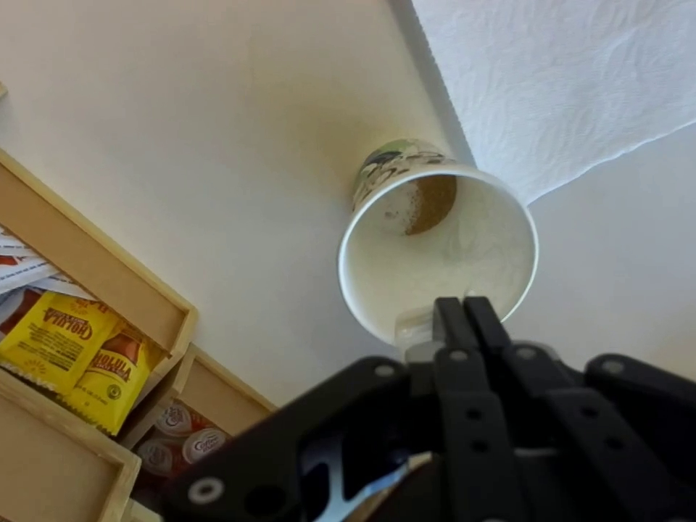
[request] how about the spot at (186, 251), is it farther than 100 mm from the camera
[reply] Yes
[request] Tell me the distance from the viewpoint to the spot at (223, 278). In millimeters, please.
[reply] 367 mm
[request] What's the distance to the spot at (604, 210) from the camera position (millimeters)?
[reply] 351 mm
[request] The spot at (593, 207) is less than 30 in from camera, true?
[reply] Yes
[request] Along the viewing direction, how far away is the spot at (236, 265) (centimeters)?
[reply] 36.3 cm
